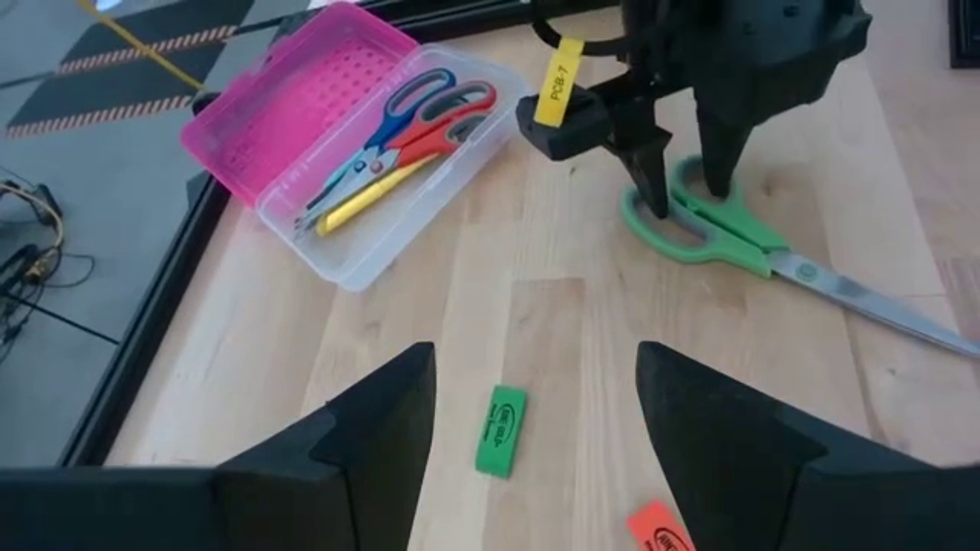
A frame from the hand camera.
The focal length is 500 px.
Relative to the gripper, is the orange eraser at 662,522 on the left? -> no
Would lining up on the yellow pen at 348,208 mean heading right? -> no
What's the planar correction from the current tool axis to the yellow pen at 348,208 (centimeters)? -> 12.9 centimeters left; 2.7 centimeters down
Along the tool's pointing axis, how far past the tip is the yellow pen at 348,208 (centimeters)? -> ~29.8 centimeters
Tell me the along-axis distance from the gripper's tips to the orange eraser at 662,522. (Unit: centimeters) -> ~8.6 centimeters
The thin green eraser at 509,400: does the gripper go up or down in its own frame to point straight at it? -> down
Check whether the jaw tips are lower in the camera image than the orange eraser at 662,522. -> no
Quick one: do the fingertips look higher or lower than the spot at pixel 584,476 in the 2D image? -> higher
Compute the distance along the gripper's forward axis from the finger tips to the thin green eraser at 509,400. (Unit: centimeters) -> ~15.1 centimeters
